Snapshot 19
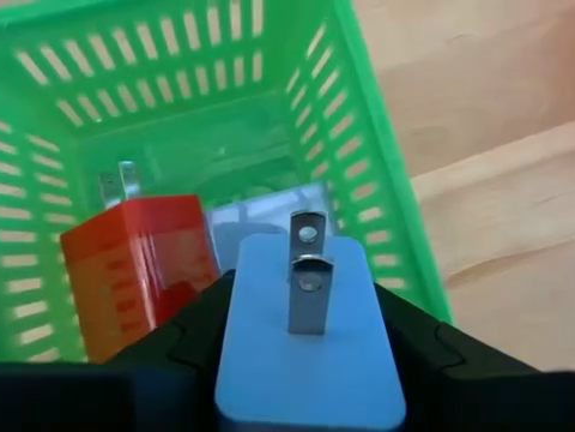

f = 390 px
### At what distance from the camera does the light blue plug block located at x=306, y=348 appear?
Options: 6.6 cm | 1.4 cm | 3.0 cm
6.6 cm

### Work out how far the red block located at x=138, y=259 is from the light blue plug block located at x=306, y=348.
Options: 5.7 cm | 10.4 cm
5.7 cm

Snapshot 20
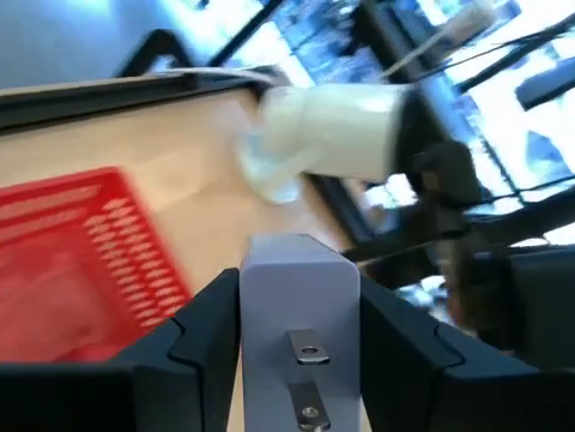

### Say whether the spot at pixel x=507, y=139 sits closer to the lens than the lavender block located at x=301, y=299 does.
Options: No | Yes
No

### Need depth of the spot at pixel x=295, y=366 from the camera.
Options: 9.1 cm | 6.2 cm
9.1 cm

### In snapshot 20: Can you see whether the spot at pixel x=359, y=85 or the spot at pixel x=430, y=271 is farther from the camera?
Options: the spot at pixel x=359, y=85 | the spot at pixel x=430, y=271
the spot at pixel x=430, y=271

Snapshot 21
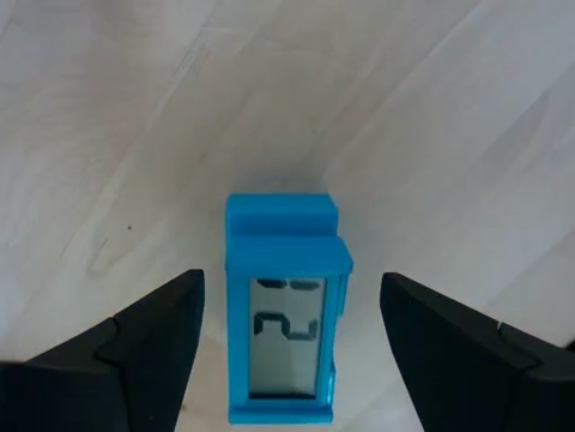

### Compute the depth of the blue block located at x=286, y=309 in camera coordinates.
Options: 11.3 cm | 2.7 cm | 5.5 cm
11.3 cm

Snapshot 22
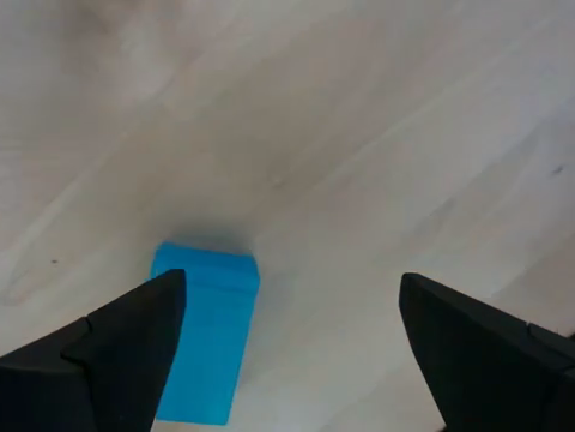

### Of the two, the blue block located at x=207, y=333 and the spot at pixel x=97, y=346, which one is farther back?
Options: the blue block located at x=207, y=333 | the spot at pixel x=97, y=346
the blue block located at x=207, y=333

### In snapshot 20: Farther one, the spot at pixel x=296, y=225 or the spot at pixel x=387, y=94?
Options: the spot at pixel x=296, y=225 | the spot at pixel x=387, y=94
the spot at pixel x=296, y=225

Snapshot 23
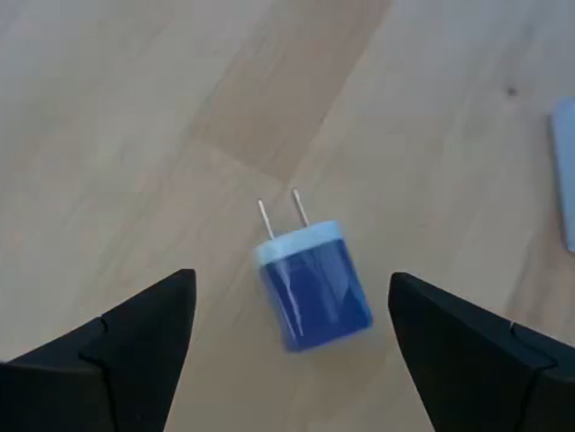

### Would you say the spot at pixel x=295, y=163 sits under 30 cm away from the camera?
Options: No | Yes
Yes

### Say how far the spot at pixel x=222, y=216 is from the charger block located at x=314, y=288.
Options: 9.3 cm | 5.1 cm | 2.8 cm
5.1 cm

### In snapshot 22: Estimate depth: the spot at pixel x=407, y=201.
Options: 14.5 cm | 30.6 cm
14.5 cm

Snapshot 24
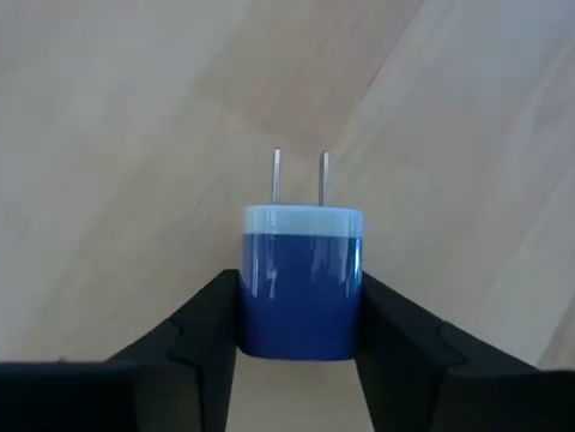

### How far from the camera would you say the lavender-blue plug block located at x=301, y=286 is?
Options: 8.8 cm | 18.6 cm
8.8 cm

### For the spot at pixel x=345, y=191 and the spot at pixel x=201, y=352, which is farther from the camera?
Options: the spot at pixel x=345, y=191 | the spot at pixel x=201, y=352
the spot at pixel x=345, y=191

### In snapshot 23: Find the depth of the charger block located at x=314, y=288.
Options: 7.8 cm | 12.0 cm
12.0 cm

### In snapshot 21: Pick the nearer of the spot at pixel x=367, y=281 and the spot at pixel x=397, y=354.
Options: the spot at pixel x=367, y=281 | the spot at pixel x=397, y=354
the spot at pixel x=397, y=354

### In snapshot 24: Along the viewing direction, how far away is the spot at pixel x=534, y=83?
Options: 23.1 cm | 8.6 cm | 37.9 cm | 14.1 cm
14.1 cm

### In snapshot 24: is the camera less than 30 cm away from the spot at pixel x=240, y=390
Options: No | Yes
Yes

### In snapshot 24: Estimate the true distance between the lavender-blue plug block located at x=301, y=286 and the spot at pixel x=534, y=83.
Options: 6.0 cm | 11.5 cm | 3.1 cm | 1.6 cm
11.5 cm

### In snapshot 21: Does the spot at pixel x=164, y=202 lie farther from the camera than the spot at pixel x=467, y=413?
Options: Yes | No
Yes

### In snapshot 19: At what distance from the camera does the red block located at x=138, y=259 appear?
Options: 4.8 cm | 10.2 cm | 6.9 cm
10.2 cm

